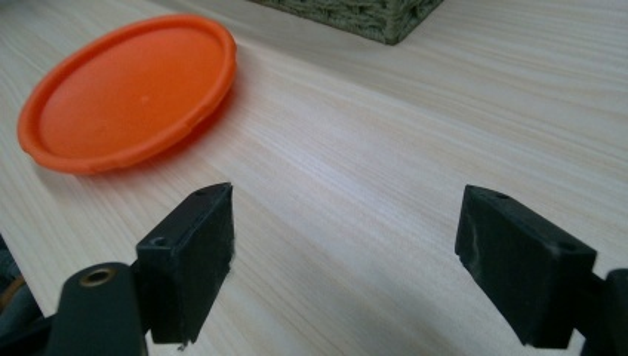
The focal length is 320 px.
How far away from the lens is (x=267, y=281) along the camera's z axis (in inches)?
5.68

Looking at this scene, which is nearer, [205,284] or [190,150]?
[205,284]

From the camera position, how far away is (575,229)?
0.439 ft

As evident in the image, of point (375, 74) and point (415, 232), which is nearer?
point (415, 232)

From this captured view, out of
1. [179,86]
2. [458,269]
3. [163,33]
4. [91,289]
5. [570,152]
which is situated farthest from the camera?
[163,33]

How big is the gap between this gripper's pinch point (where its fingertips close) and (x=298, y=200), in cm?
5.6

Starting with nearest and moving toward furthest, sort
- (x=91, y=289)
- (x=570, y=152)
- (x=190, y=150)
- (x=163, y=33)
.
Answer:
(x=91, y=289)
(x=570, y=152)
(x=190, y=150)
(x=163, y=33)

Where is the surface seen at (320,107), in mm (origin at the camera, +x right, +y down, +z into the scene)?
(4, -44, 201)

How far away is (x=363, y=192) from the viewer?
162 millimetres

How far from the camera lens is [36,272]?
16.8 cm

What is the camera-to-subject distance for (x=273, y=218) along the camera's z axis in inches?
6.37

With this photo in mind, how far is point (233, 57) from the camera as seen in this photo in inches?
8.38

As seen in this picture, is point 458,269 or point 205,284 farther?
point 458,269

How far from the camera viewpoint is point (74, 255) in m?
0.17

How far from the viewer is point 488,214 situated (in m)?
0.08

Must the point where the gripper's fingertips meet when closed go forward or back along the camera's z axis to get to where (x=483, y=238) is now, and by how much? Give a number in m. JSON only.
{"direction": "back", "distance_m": 0.028}

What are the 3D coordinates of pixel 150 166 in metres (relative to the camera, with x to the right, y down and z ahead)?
(-0.100, -0.007, 0.197)

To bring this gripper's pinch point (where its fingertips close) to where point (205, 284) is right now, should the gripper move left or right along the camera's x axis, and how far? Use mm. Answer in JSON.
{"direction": "left", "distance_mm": 34}

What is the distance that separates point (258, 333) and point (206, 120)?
13.8cm

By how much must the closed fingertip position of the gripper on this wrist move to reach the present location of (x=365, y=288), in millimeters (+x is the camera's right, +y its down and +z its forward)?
(13, 40, 23)

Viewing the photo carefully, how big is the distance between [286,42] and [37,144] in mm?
178

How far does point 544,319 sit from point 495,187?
0.10 m

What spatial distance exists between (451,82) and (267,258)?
0.15 metres

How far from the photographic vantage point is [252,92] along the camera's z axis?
0.723ft

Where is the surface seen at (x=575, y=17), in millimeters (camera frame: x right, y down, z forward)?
(169, -104, 207)

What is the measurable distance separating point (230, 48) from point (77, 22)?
0.24 meters
